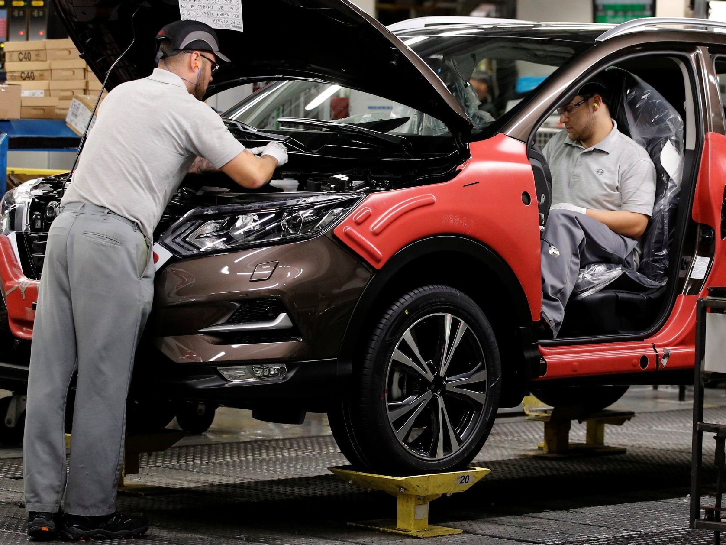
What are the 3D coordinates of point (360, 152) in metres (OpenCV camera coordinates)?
(-0.01, -0.53, 6.08)

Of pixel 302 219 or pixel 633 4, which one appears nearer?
pixel 302 219

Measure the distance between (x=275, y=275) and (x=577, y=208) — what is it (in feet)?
6.44

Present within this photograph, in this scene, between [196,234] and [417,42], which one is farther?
[417,42]

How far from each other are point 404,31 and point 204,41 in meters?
1.51

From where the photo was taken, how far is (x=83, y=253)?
17.4ft

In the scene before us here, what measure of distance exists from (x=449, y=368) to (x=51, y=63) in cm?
513

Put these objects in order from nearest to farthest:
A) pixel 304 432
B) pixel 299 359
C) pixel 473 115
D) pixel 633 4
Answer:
pixel 299 359 → pixel 473 115 → pixel 304 432 → pixel 633 4

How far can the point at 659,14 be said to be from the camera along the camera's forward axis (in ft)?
53.8

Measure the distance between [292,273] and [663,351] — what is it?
209 centimetres

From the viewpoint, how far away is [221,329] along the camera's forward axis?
523 cm

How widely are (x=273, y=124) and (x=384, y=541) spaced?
216cm

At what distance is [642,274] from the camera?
6815mm

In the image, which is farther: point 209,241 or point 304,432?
point 304,432

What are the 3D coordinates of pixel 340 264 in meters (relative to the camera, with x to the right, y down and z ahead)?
(-0.09, -0.03, 5.33)

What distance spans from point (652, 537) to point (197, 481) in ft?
7.77

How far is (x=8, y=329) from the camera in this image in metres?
5.84

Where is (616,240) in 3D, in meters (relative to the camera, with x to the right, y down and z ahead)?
(1.24, -0.16, 6.66)

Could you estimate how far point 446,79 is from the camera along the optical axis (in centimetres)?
653

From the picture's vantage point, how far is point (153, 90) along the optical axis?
5517 mm

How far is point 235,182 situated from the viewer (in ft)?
19.2

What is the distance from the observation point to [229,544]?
5512mm

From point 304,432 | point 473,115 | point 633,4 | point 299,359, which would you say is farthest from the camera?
point 633,4
